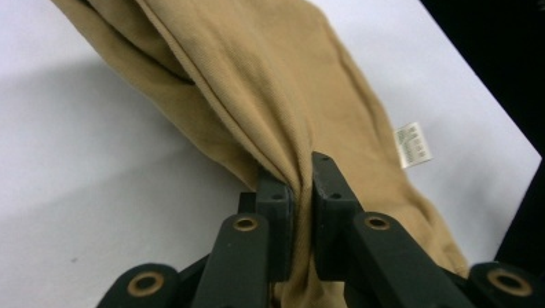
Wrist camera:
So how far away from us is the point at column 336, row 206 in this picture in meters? 0.078 m
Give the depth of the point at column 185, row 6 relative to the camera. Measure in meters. 0.079 m
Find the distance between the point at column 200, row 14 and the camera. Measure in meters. 0.081 m
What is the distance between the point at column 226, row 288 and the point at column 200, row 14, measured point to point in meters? 0.069 m
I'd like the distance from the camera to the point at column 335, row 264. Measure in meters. 0.082 m
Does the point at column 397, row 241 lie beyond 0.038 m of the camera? yes
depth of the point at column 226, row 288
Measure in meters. 0.051 m
